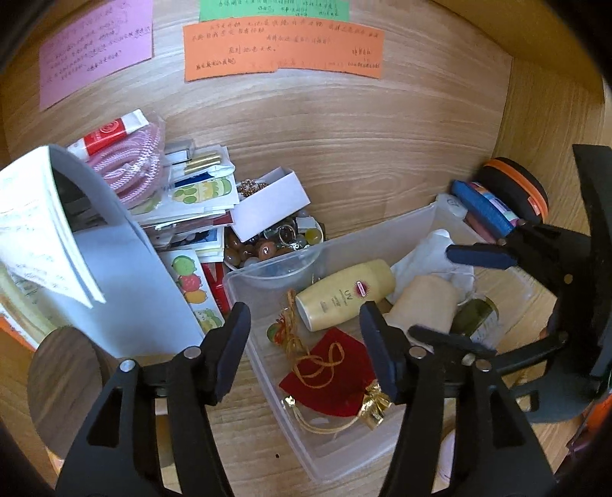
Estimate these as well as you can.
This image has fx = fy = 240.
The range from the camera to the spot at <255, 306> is 22.4 cm.
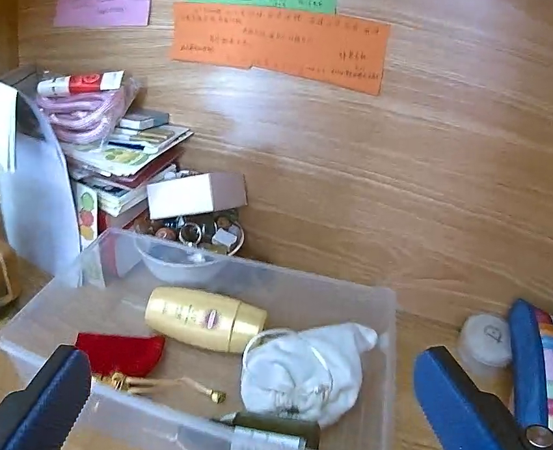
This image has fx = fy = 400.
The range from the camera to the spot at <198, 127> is 40.6 cm.
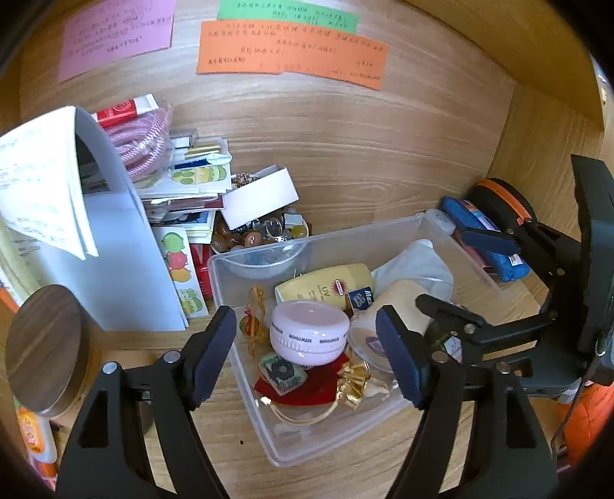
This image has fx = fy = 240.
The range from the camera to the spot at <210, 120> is 20.7 cm.
